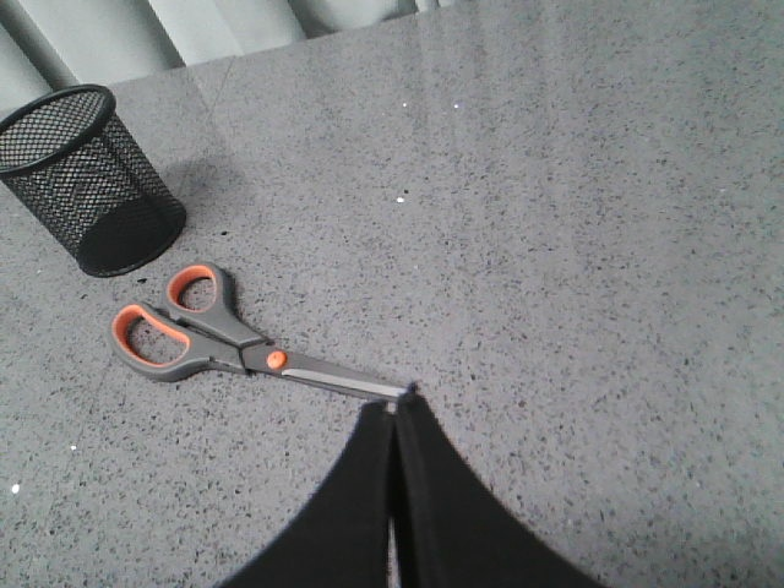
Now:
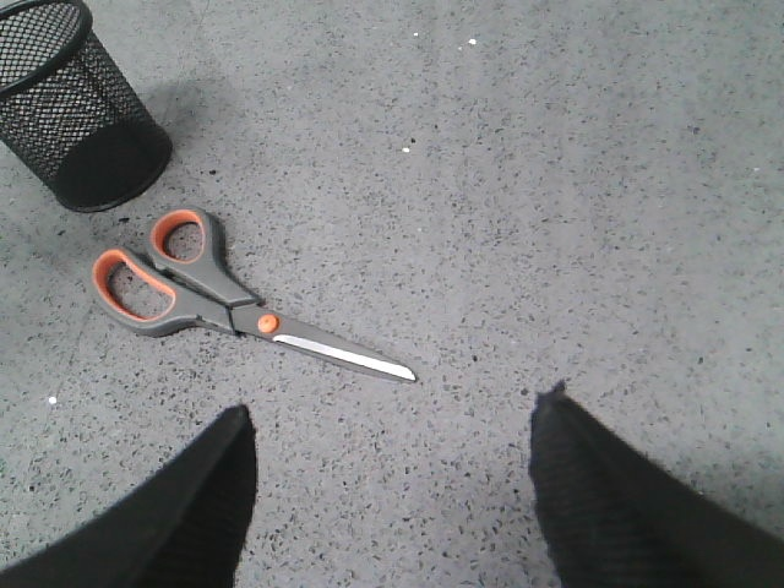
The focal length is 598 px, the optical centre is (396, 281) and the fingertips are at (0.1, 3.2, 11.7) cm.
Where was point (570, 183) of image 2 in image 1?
[551, 216]
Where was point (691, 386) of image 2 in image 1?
[680, 386]
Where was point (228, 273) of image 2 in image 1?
[238, 318]
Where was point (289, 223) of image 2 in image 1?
[295, 271]
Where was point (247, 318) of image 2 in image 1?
[257, 357]
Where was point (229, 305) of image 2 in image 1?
[240, 346]
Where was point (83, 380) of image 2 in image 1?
[102, 427]
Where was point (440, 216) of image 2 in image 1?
[434, 253]
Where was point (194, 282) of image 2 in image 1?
[206, 328]
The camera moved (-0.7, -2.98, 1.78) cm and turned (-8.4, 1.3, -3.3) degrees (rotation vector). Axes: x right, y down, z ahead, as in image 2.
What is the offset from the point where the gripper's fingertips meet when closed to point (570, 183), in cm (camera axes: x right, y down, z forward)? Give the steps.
In image 1: (551, 216)
Lens distortion: small
Corrected for the turn = (551, 216) rotated by (8.4, -1.3, 3.3) degrees = (547, 135)
Shift in y = 135 - 183 = -48 px
Pixels from centre = 135 - 281 = -146 px
Depth = (focal length * move down - pixels from centre * move ahead) / shift = (598 * (-2.98) - (-146) * 1.78) / (-48) = (-1782.04 - (-259.88)) / (-48) = -1522.16 / (-48) = 31.7 cm
Right of the camera = (x - centre x) * depth / focal length = (570 - 396) * 31.7 / 598 = 9.2 cm
Down from the camera = (y - centre y) * depth / focal length = (183 - 281) * 31.7 / 598 = -5.2 cm
From the fingertips = (right, down, depth) - fingertips = (9.2, -5.2, 31.7) - (0.1, 3.2, 11.7) = (9.1, -8.4, 20.0) cm
Is that point where the fingertips would close? no
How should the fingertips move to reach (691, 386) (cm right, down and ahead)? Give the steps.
In image 1: (680, 386)
Lens distortion: small
Corrected for the turn = (680, 386) rotated by (8.4, -1.3, 3.3) degrees = (655, 312)
Shift in y = 312 - 386 = -74 px
Pixels from centre = 312 - 281 = 31 px
Depth = (focal length * move down - pixels from centre * move ahead) / shift = (598 * (-2.98) - 31 * 1.78) / (-74) = (-1782.04 - 55.18) / (-74) = -1837.22 / (-74) = 24.8 cm
Right of the camera ≈ 12.1 cm
Down from the camera ≈ 4.3 cm
From the fingertips = (right, down, depth) - fingertips = (12.1, 4.3, 24.8) - (0.1, 3.2, 11.7) = (12.0, 1.1, 13.1) cm
Is that point where the fingertips would close? no
